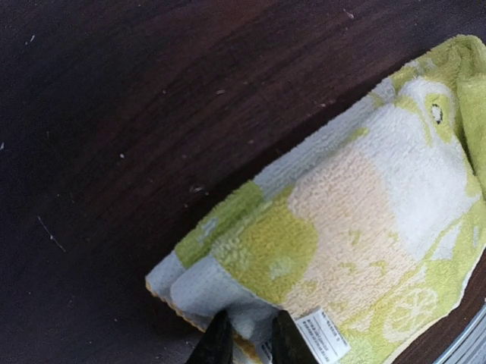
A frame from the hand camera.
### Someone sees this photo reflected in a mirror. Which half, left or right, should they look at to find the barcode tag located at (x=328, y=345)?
left

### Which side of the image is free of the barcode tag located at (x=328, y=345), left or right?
left

